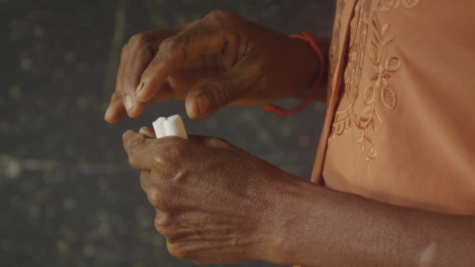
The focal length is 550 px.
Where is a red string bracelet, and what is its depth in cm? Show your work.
Position in the image: (313, 86)
Opposite edges: (288, 115), (314, 39)
Size in pixels = sqrt((314 - 288)^2 + (115 - 39)^2) = 80 px
Actual size ≈ 5.7 cm
Depth = focal length * actual size / size in pixels = 550 * 5.7 / 80 = 39.2 cm
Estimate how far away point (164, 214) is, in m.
0.271
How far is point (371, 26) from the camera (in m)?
0.272
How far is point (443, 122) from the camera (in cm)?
24.8
